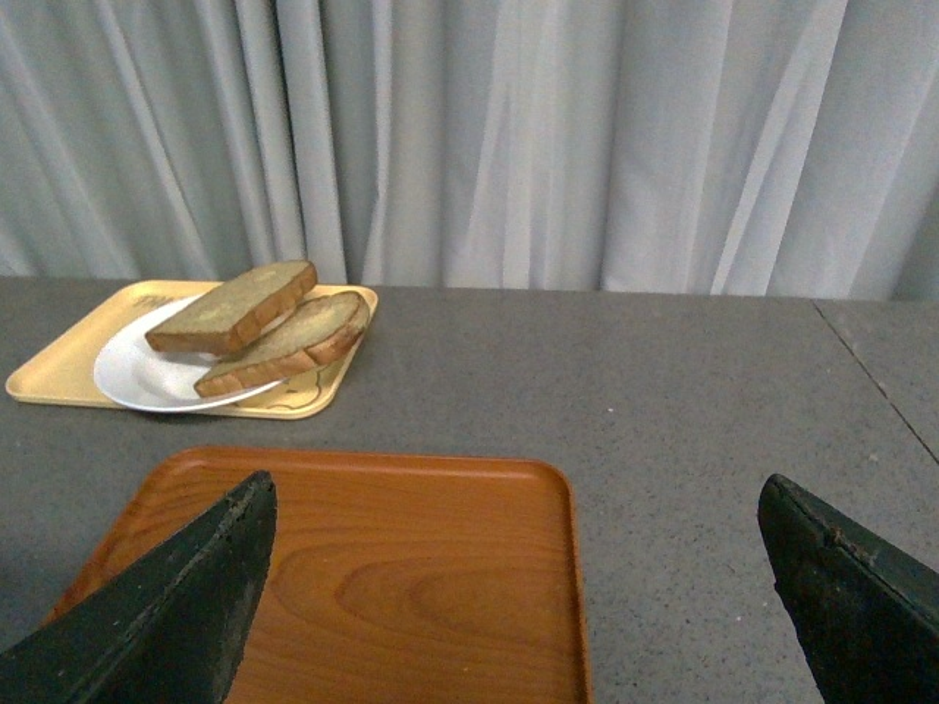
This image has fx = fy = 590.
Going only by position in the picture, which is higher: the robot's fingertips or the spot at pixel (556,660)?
In the picture, the robot's fingertips appear higher than the spot at pixel (556,660).
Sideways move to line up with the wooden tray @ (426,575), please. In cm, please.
For the wooden tray @ (426,575): 3.6 cm to the left.
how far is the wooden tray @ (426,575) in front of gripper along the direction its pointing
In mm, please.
170 mm.
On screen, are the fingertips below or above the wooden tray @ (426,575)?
In the shot, the fingertips are above the wooden tray @ (426,575).
